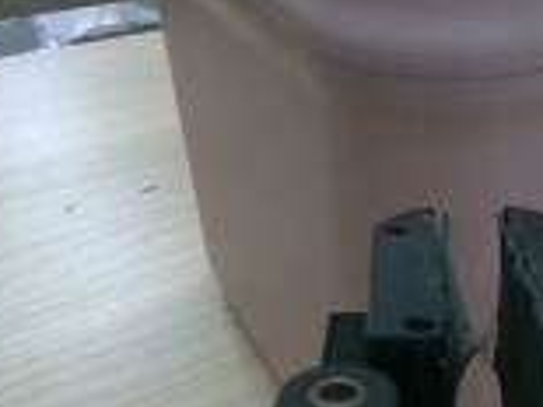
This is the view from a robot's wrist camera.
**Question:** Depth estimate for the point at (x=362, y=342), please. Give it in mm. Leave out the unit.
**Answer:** 82

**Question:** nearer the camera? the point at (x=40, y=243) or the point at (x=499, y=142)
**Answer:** point at (x=499, y=142)

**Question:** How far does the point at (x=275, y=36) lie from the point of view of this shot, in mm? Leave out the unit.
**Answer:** 134

